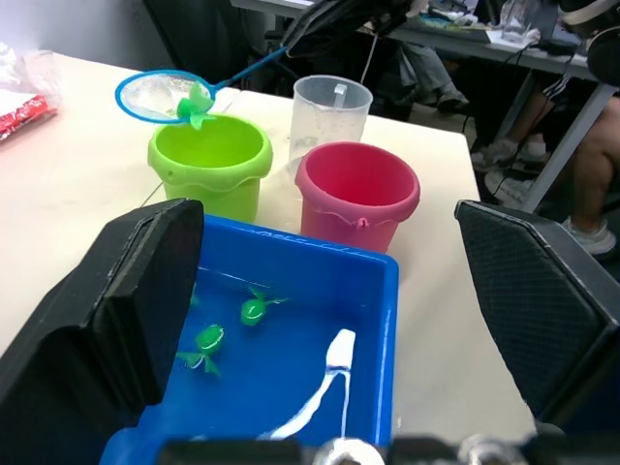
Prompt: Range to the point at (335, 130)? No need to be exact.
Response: 460 mm.

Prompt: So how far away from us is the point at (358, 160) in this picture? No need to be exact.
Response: 394 mm.

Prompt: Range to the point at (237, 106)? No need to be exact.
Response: 652 mm.

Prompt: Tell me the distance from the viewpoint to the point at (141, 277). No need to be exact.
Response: 61 mm.

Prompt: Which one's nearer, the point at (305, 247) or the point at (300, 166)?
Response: The point at (305, 247).

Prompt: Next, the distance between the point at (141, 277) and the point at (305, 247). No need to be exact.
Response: 228 mm.

